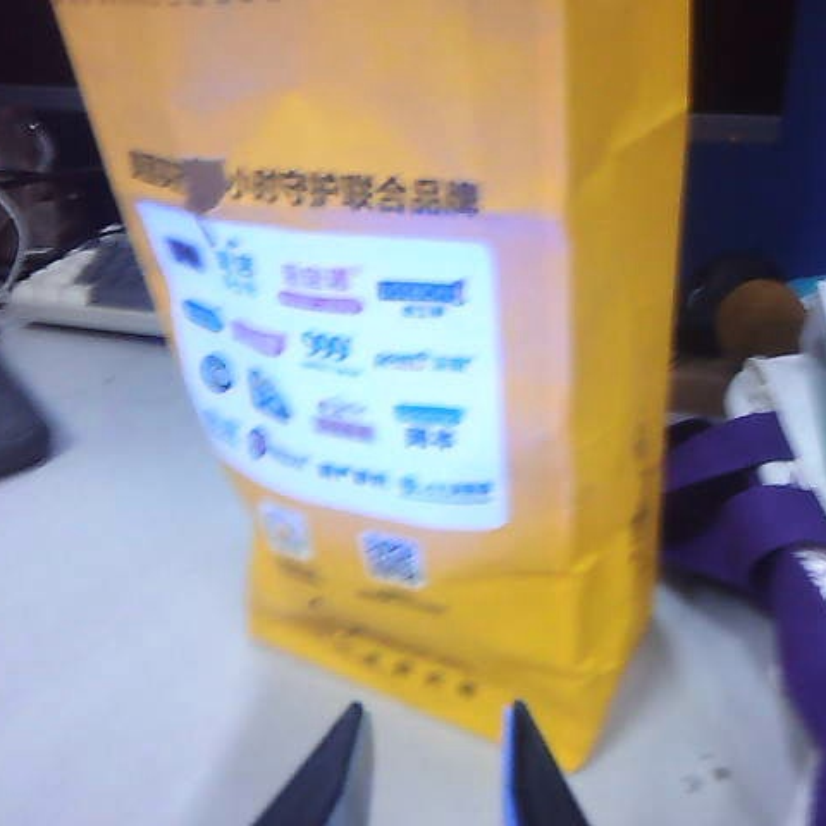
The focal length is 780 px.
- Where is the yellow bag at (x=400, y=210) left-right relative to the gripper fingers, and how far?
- 19 millimeters left to line up with the yellow bag.
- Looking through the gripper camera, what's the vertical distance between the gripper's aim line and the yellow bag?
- Roughly 26 millimeters up.
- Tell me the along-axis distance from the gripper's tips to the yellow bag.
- That'd be 118 millimeters.
